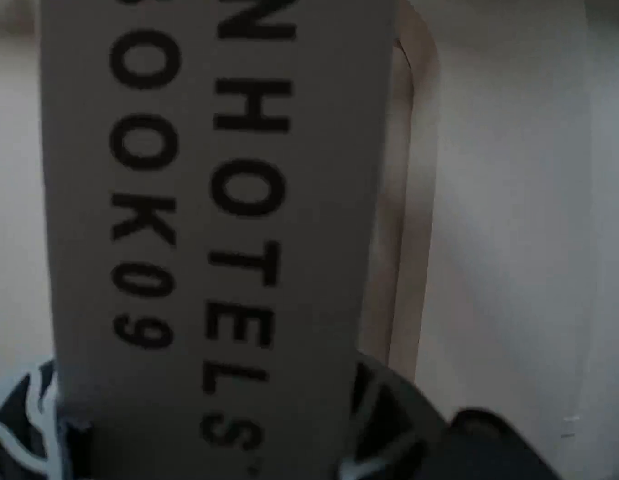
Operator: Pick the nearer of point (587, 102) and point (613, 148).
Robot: point (587, 102)
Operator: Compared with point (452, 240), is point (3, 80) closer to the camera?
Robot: yes
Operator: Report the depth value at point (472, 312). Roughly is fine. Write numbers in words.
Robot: one hundred eighty centimetres
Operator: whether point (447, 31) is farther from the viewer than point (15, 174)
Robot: yes
